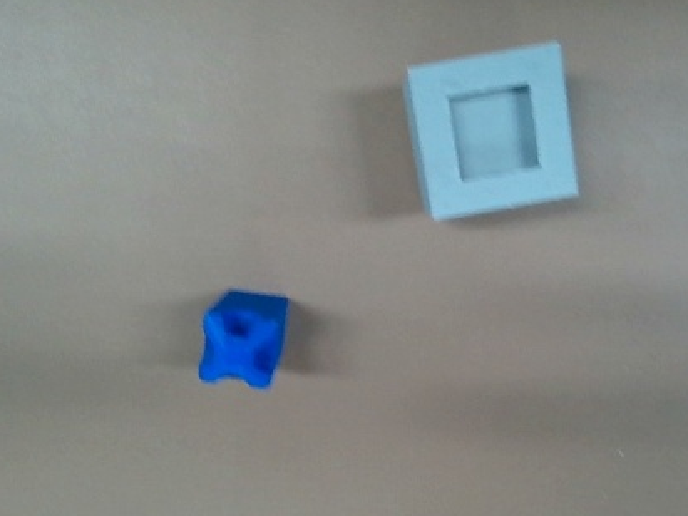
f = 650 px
the surface at column 20, row 237 z distance from camera = 48.3 cm.
the surface at column 42, row 315 observed depth = 49.0 cm.
the surface at column 337, row 443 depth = 49.6 cm.
the surface at column 205, row 163 → the surface at column 20, row 237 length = 14.5 cm.
distance camera to the surface at column 509, row 215 = 47.0 cm.
the surface at column 42, row 315–the surface at column 509, row 215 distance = 35.2 cm.
the surface at column 246, row 429 z-depth = 49.7 cm.
Euclidean the surface at column 337, row 443–the surface at column 246, row 429 = 7.1 cm.
